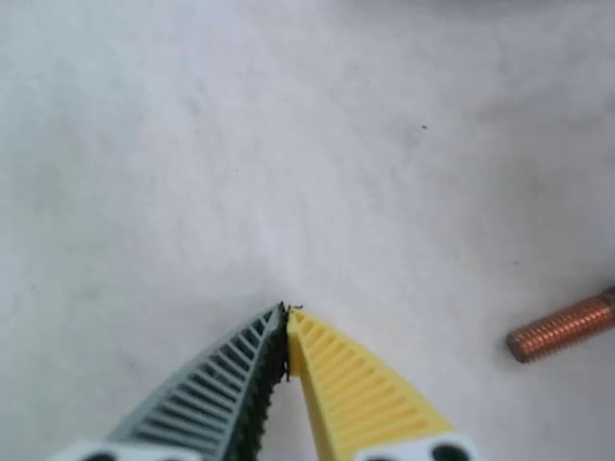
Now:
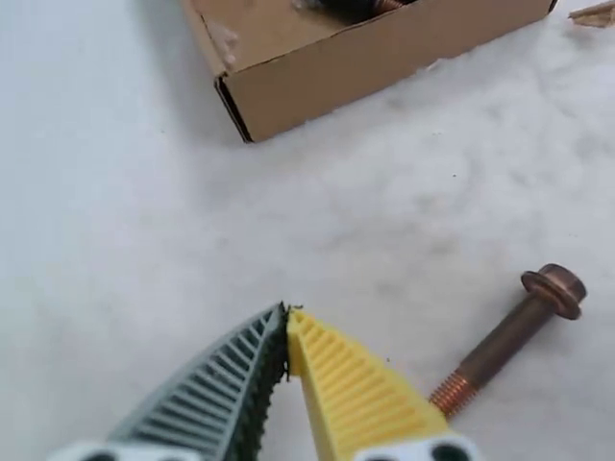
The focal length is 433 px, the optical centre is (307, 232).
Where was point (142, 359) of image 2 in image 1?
[231, 181]
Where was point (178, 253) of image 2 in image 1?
[293, 73]
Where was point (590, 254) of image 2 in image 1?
out of view
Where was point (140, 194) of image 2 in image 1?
out of view
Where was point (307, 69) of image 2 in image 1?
out of view
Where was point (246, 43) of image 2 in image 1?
out of view
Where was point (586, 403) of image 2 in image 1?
out of view
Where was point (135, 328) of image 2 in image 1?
[227, 145]
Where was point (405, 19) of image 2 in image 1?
out of view
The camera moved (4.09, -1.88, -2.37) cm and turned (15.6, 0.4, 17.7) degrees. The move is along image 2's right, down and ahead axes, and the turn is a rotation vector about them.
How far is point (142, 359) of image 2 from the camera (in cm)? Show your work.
In image 1: (231, 181)
Lens distortion: small
With the camera's turn undone = (231, 181) rotated by (-15.6, -0.4, -17.7) degrees = (233, 324)
Parallax in x = 233 - 142 = 91 px
Pixels from centre = 233 - 307 = -74 px
Depth = (focal length * move right - pixels from centre * move ahead) / parallax = (433 * 4.09 - (-74) * (-2.37)) / 91 = (1770.97 - 175.38) / 91 = 1595.59 / 91 = 17.5 cm
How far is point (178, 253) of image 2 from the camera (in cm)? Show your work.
In image 1: (293, 73)
Lens distortion: small
With the camera's turn undone = (293, 73) rotated by (-15.6, -0.4, -17.7) degrees = (263, 207)
Parallax in x = 263 - 178 = 85 px
Pixels from centre = 263 - 307 = -44 px
Depth = (focal length * move right - pixels from centre * move ahead) / parallax = (433 * 4.09 - (-44) * (-2.37)) / 85 = (1770.97 - 104.28) / 85 = 1666.69 / 85 = 19.6 cm
